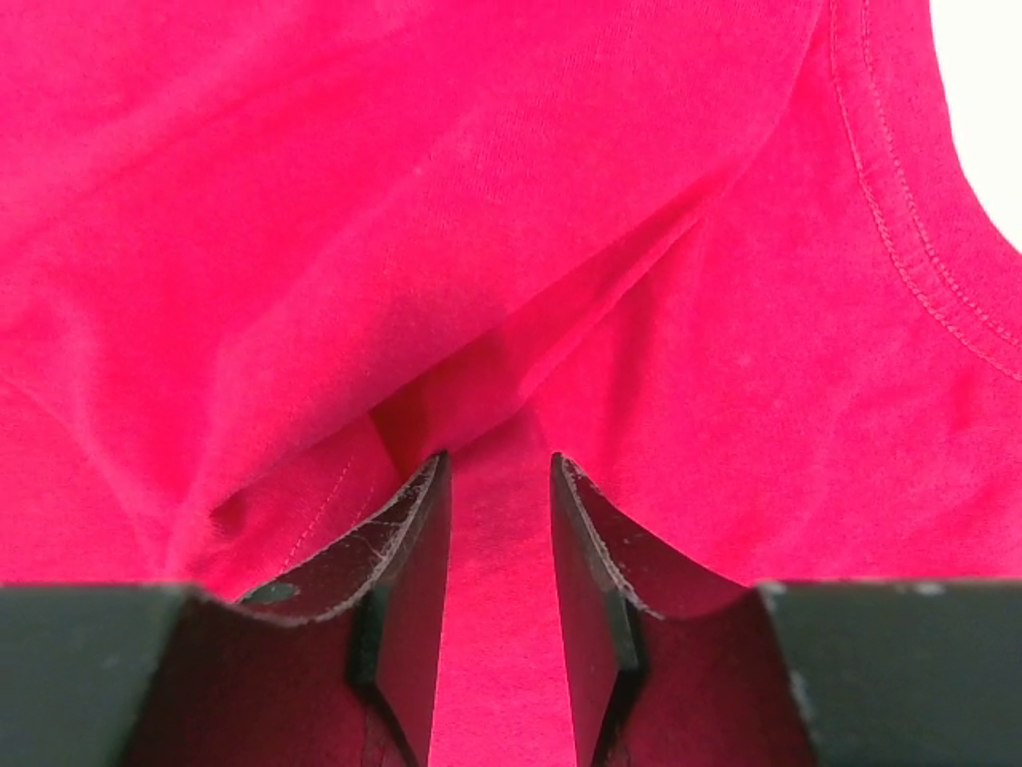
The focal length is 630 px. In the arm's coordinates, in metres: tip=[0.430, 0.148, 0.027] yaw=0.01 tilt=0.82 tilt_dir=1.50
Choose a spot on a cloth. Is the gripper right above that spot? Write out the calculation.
Cloth: pixel (679, 246)
Going straight down, the gripper lands at: (496, 463)
Offset right in the image ≈ 0.048 m
Offset up in the image ≈ 0.056 m
Image right, in the arm's axes = (cos(yaw), sin(yaw)) = (cos(0.01), sin(0.01)) = (1.000, 0.010)
Image up, in the arm's axes = (-sin(yaw), cos(yaw)) = (-0.010, 1.000)
Move = offset right · image right + offset up · image up = 0.048 · (1.000, 0.010) + 0.056 · (-0.010, 1.000) = (0.047, 0.056) m
New position = tip + move = (0.430, 0.148) + (0.047, 0.056) = (0.477, 0.204) m
Distance to move = √(0.047² + 0.056²) = 0.073 m
Lined up (within 0.02 m)? 0.073 ≥ 0.02, so no
